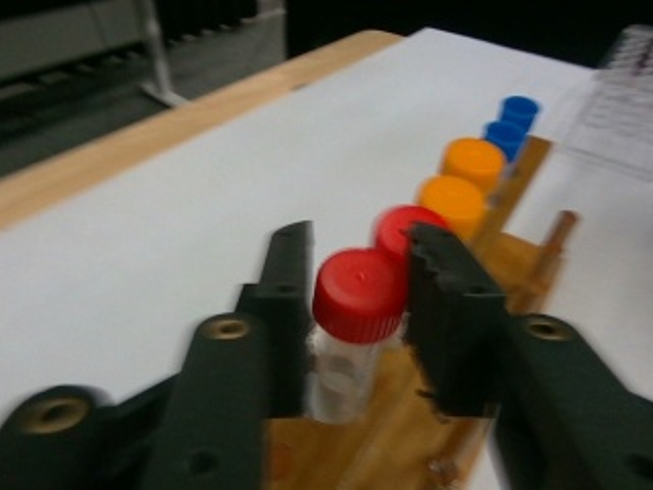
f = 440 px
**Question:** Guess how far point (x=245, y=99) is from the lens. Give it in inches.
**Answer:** 20.1 in.

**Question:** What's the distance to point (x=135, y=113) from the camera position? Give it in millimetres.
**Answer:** 1737 mm.

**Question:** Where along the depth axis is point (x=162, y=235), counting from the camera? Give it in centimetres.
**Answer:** 30.4 cm.

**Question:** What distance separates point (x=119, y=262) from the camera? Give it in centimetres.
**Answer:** 28.4 cm.

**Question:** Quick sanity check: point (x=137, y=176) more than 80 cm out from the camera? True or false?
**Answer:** False.

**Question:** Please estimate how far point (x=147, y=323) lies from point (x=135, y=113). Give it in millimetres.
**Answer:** 1721 mm.

